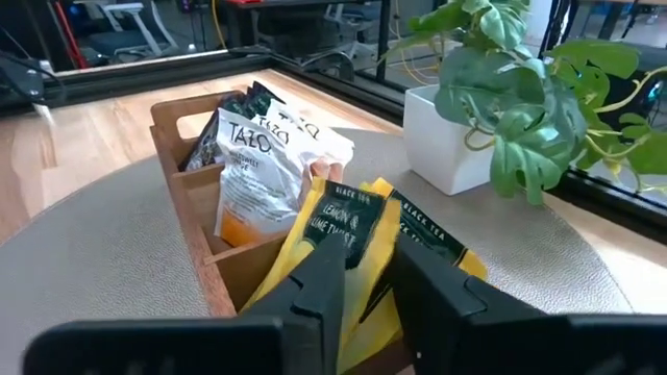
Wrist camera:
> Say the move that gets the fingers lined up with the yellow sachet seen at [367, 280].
Left 2 mm and down 4 mm.
